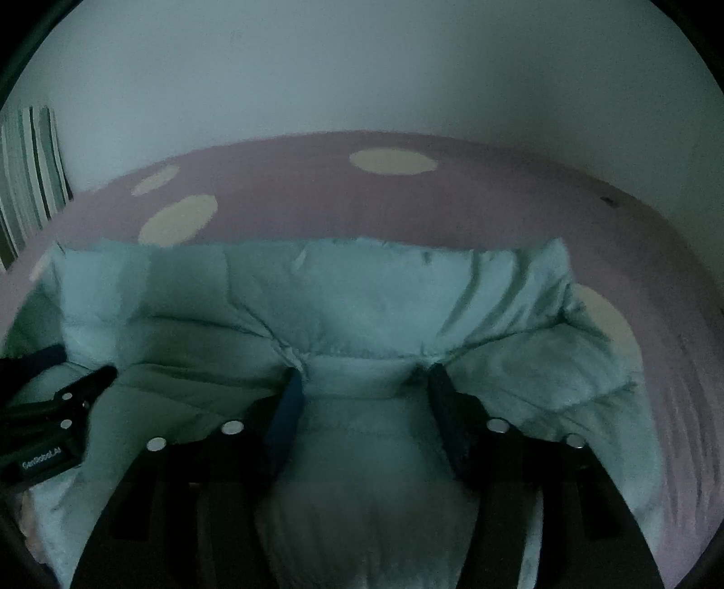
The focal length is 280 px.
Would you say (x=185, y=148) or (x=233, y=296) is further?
(x=185, y=148)

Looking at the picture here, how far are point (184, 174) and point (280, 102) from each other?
0.604 ft

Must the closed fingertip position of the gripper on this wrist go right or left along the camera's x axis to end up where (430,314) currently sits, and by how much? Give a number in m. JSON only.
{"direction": "right", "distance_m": 0.028}

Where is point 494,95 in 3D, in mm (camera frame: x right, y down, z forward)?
(196, -316, 299)

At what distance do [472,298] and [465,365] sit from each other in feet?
0.10

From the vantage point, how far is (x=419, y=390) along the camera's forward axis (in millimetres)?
117

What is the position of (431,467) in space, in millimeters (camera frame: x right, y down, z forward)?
(24, 59, 85)

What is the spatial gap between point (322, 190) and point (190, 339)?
0.18m

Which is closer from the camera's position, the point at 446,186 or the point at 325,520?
the point at 325,520

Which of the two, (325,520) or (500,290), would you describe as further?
(500,290)

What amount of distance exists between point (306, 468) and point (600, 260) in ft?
0.91

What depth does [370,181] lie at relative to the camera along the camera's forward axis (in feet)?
0.81

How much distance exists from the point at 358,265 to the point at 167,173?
0.41 metres

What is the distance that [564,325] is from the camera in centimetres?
12.5

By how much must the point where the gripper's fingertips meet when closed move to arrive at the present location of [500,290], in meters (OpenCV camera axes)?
(0.068, -0.043, 0.001)

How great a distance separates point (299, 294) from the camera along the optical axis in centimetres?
12.2

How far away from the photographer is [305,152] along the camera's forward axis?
12.01 inches

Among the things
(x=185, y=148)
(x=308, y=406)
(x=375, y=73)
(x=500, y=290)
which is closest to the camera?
(x=308, y=406)

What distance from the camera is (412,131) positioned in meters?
0.36

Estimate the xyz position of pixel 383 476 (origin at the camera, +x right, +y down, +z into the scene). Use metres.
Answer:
(0.006, 0.060, 0.083)

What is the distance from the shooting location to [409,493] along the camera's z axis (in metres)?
0.08

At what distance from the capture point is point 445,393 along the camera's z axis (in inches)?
3.58

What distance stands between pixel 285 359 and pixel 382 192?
0.18 metres

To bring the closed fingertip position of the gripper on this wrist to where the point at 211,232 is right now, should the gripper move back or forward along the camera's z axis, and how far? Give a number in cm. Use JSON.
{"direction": "forward", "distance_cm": 7.4}

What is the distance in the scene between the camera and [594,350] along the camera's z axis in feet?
0.34

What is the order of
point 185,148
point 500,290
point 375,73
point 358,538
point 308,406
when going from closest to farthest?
1. point 358,538
2. point 308,406
3. point 500,290
4. point 375,73
5. point 185,148

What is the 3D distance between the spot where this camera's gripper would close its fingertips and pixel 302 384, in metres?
0.03
